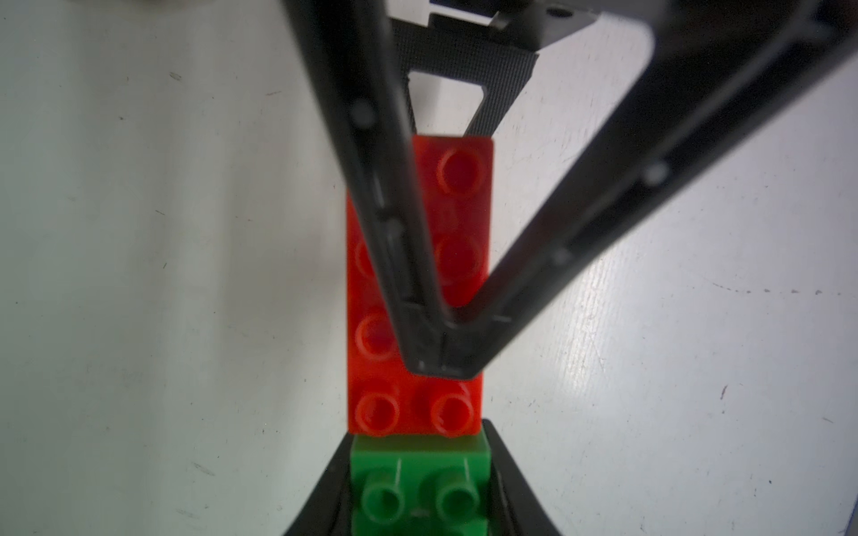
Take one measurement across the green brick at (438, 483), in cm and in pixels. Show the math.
True span ≈ 3.1 cm
Opposite edges: (351, 483), (488, 483)
Span in pixels = 488 − 351 = 137 px
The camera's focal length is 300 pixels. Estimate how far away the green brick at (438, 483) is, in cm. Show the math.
Depth = focal length × true span ÷ span in pixels = 300 × 3.1 ÷ 137 = 6.8 cm
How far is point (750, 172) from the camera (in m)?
0.19
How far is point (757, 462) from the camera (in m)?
0.21
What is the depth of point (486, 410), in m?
0.21
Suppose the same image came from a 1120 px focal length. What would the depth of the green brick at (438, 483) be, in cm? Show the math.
Depth = focal length × true span ÷ span in pixels = 1120 × 3.1 ÷ 137 = 25.3 cm
